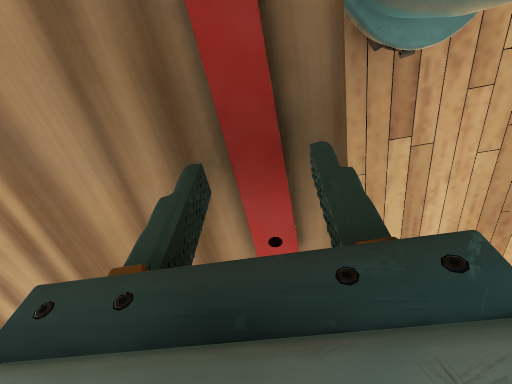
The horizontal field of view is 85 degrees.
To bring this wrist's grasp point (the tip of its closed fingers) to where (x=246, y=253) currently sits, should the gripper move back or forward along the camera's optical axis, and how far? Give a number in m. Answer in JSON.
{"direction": "forward", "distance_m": 0.064}

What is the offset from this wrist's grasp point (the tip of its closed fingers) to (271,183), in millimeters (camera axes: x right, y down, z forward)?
(8, 7, 14)

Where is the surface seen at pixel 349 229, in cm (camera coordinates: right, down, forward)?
(2.9, 1.2, 8.6)

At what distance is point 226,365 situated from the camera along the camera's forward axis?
0.155 feet

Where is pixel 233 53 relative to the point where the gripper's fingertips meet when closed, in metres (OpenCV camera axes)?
(-0.011, -0.051, -0.024)

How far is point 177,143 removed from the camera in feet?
0.544

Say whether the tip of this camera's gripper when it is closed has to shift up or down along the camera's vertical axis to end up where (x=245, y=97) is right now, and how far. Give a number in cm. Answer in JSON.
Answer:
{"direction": "up", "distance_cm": 3.4}

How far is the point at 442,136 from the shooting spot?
97.8 cm

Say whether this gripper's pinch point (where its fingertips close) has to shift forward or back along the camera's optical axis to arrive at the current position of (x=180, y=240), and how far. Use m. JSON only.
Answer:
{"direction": "back", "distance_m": 0.043}

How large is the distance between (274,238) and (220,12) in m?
0.141

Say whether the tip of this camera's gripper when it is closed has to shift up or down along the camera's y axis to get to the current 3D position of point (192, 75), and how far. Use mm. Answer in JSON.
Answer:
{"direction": "up", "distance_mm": 48}

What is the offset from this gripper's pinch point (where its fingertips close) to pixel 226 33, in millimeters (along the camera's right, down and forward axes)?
(-14, -58, -29)

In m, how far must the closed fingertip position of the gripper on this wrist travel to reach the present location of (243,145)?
0.015

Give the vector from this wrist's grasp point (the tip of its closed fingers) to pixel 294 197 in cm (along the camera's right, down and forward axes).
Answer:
(2.5, 1.6, 3.4)

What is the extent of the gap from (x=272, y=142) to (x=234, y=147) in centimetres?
2.1

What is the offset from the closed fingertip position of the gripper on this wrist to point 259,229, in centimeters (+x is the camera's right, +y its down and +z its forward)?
(0.1, 3.7, 3.4)

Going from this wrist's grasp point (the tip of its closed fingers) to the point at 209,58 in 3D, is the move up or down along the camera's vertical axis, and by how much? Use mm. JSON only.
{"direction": "up", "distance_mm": 49}

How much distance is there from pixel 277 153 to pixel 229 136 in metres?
0.028

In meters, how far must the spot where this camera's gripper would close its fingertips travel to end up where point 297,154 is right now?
0.031

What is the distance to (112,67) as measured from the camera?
0.143 metres
